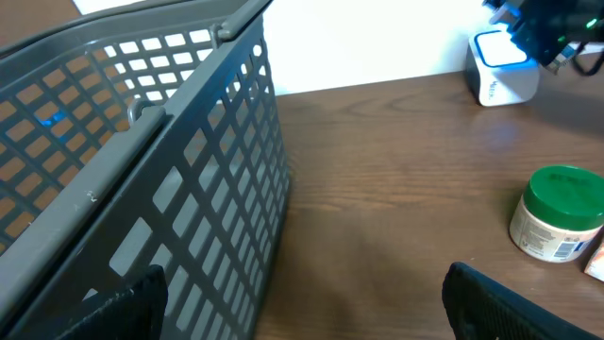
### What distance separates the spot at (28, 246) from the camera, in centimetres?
Roughly 8.9 cm from the viewpoint.

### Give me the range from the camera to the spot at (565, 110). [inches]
Looks like 18.7 in.

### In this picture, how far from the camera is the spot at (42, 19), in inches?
It's about 20.6 in away.

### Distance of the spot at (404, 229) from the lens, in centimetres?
38.5 cm or so.

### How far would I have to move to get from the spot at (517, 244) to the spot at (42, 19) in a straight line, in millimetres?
Roughly 792 mm.

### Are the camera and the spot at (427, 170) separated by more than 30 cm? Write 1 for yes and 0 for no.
1

